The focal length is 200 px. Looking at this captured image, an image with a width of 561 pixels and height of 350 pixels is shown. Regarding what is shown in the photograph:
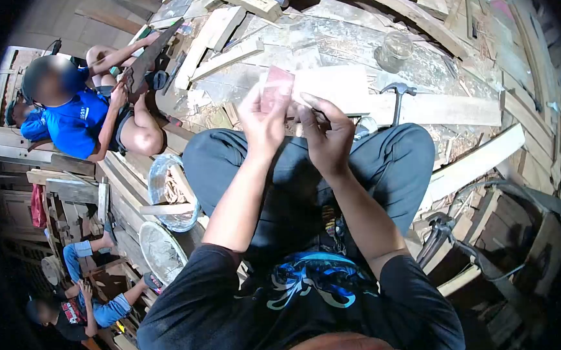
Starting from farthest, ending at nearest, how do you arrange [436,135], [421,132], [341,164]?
[436,135] → [421,132] → [341,164]

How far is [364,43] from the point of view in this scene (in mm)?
572

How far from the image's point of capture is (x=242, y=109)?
0.274m

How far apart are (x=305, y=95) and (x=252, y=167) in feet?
0.445

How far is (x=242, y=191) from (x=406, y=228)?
0.386 meters

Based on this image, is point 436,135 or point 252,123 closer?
point 252,123

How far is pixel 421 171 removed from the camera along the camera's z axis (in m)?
0.353

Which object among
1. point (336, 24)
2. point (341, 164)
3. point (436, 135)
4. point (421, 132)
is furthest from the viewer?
point (336, 24)

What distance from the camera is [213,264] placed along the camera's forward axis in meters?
0.288

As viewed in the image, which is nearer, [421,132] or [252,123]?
[252,123]

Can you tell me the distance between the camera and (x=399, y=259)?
0.894 ft

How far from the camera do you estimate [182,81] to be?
812 millimetres

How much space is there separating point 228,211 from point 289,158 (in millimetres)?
207

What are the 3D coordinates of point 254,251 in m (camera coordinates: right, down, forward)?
(-0.066, 0.188, 0.460)

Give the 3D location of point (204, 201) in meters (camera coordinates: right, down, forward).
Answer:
(-0.163, 0.058, 0.400)

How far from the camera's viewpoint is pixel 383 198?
0.390 m

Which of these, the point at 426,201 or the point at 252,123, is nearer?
the point at 252,123

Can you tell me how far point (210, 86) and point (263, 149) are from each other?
69.6cm

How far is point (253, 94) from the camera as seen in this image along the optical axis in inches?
10.37

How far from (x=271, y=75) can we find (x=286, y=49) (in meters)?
0.565

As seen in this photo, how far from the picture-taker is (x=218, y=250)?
329 millimetres

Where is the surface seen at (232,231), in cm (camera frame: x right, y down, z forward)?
(-8.5, 10.0, 33.2)

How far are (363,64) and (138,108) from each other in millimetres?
1007
